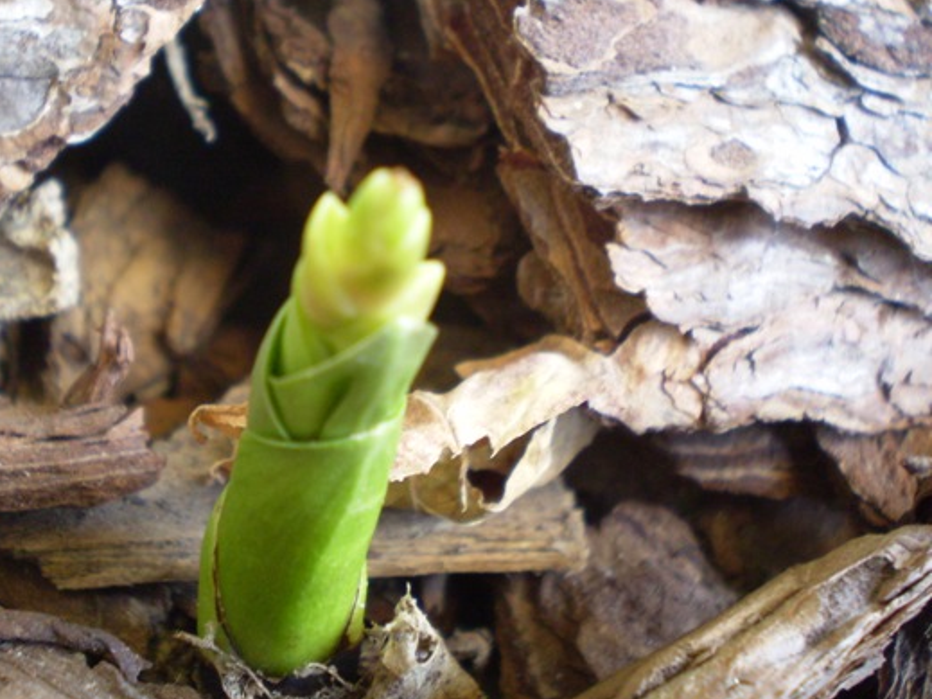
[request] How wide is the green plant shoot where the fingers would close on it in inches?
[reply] 0.4
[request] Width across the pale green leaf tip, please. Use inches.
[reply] 0.4
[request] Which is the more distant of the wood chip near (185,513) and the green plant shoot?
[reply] wood chip
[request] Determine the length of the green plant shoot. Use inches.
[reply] 1.4
